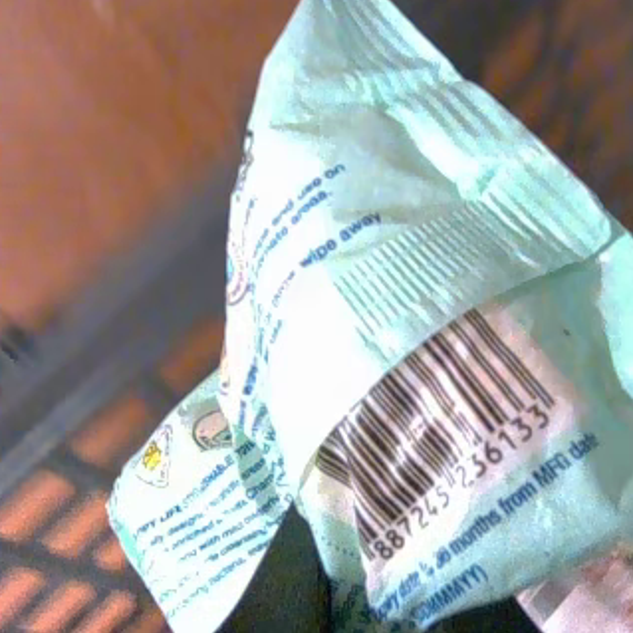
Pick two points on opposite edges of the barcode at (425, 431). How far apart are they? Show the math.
Physical span ≈ 1.5 cm
Endpoints: (384, 379), (468, 485)
Span in the image = √((468 - 384)² + (485 - 379)²) = 135 px
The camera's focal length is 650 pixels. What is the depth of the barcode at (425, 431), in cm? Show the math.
Distance from the camera = focal length × physical span / span in the image = 650 × 1.5 / 135 = 7.2 cm
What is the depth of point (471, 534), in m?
0.071
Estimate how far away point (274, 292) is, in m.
0.088
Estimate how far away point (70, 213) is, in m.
0.278
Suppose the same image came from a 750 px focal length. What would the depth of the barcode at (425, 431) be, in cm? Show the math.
Distance from the camera = focal length × physical span / span in the image = 750 × 1.5 / 135 = 8.3 cm
